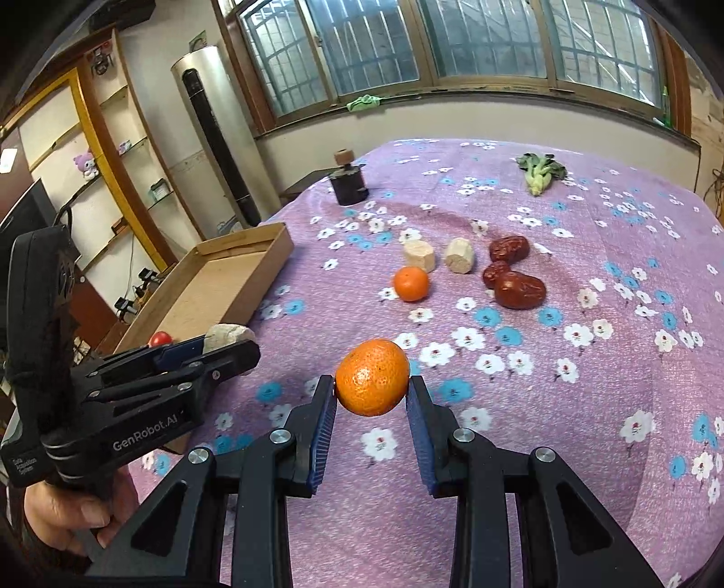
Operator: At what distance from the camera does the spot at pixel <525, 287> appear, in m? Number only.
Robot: 0.201
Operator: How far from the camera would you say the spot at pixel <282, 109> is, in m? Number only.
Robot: 1.686
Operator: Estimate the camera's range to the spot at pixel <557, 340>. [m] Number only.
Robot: 0.184
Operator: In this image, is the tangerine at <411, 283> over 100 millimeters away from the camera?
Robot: yes
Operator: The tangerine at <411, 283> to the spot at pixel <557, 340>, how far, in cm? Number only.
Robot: 13.5
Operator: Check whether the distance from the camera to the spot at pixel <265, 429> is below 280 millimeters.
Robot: yes
